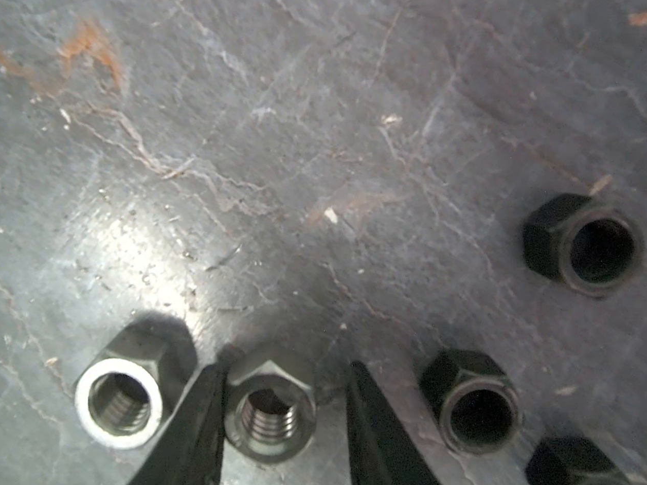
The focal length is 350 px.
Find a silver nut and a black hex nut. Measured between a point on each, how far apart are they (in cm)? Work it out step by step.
Silver nut: pixel (131, 364), depth ≈ 8.6 cm
Black hex nut: pixel (464, 383), depth ≈ 8.4 cm
Gap across the image ≈ 8.2 cm
Depth gap = 8.6 − 8.4 = 0.2 cm
Total distance = √(gap across the image² + depth gap²) = √(8.2² + 0.2²) = 8.2 cm
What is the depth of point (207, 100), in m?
0.091
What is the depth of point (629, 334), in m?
0.094
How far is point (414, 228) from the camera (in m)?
0.093
